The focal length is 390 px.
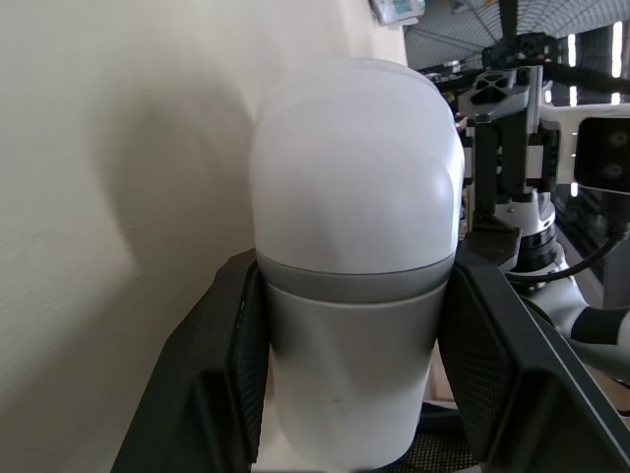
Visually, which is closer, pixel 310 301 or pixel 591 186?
pixel 310 301

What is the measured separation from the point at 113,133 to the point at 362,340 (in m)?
0.068

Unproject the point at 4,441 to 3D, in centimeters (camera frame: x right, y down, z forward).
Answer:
(-5.1, 3.4, 6.3)

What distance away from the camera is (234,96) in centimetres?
12.4

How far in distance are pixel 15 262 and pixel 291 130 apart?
0.173 feet

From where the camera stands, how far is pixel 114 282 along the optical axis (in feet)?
0.262

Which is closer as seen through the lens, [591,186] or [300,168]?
[300,168]

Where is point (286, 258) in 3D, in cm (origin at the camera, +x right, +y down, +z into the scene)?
(-0.6, 0.4, 7.1)

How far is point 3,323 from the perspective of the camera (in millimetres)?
63

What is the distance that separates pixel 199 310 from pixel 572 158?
20.9cm

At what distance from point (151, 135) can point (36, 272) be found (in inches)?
1.58

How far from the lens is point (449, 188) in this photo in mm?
71

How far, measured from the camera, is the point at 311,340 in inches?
3.05

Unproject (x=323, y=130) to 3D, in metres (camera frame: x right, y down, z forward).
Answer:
(0.001, -0.018, 0.068)

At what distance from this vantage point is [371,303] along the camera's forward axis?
7.1cm

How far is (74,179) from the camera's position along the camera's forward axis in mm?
75

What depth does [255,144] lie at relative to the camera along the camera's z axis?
3.03 inches

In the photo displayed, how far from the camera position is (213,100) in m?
0.114

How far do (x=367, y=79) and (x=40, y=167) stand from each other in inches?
2.47

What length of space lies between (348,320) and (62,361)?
0.054 meters
